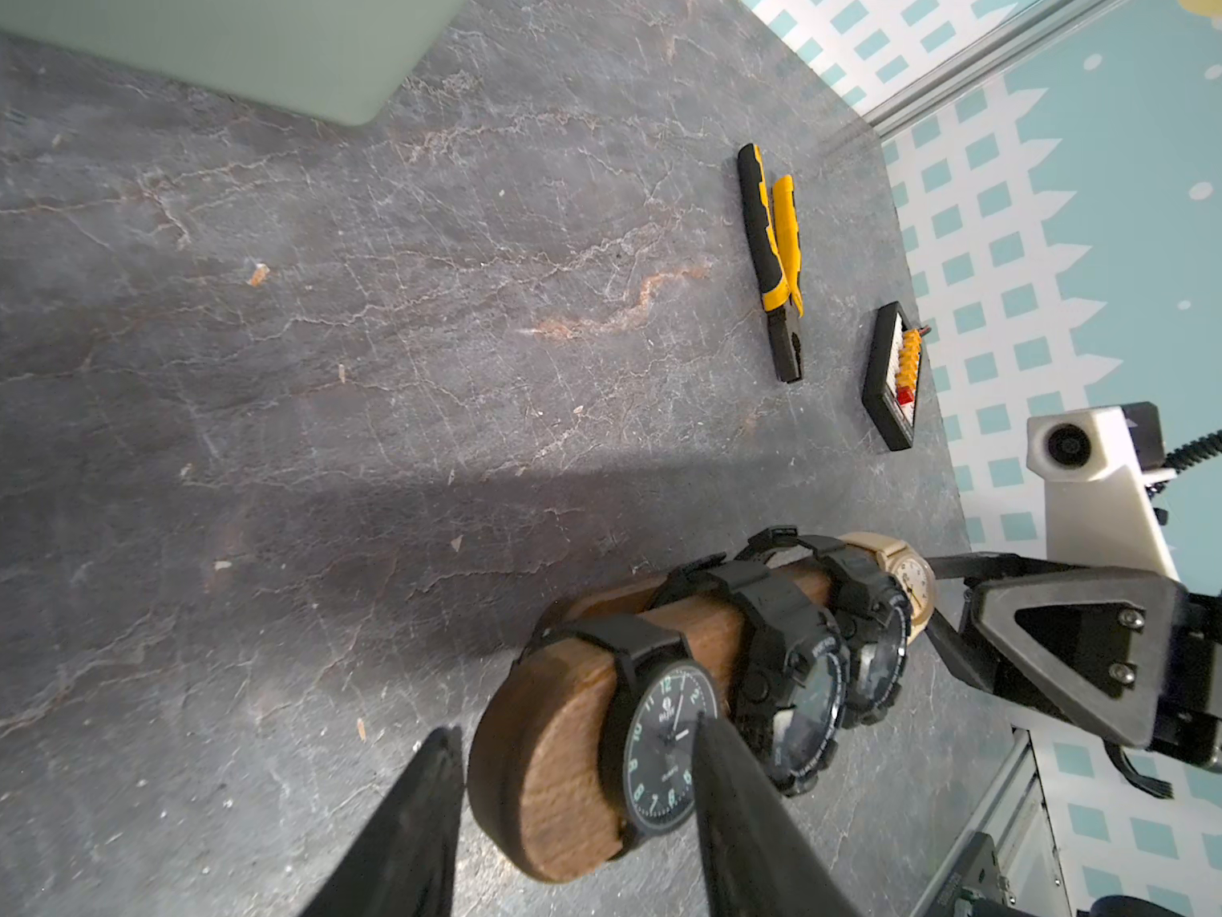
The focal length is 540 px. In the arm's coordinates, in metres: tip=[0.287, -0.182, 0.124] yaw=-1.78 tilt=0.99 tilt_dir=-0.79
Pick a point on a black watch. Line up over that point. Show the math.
Black watch: at (662, 697)
Going straight down, the gripper lands at: (473, 729)
Error right in the picture ≈ 0.040 m
Error up in the picture ≈ 0.005 m
Picture right, in the arm's axes = (cos(yaw), sin(yaw)) = (cos(-1.78), sin(-1.78)) = (-0.208, -0.978)
Picture up, in the arm's axes = (-sin(yaw), cos(yaw)) = (0.978, -0.208)
Move = error right × picture right + error up × picture up = 0.040 × (-0.208, -0.978) + 0.005 × (0.978, -0.208) = (-0.003, -0.040) m
Goal = tip + move = (0.287, -0.182) + (-0.003, -0.040) = (0.284, -0.222) m
Distance to move = √((-0.003)² + (-0.040)²) = 0.040 m
Lined up to begin with (within 0.02 m)? 0.040 ≥ 0.02, so no
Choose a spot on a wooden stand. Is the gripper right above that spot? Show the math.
Wooden stand: at (545, 814)
Going straight down, the gripper lands at: (473, 729)
Error right in the picture ≈ 0.013 m
Error up in the picture ≈ -0.016 m
Picture right, in the arm's axes = (cos(yaw), sin(yaw)) = (cos(-1.78), sin(-1.78)) = (-0.208, -0.978)
Picture up, in the arm's axes = (-sin(yaw), cos(yaw)) = (0.978, -0.208)
Move = error right × picture right + error up × picture up = 0.013 × (-0.208, -0.978) + (-0.016) × (0.978, -0.208) = (-0.018, -0.009) m
Goal = tip + move = (0.287, -0.182) + (-0.018, -0.009) = (0.269, -0.191) m
Distance to move = √((-0.018)² + (-0.009)²) = 0.02012 m
Lined up (within 0.02 m)? 0.02012 ≥ 0.02, so no
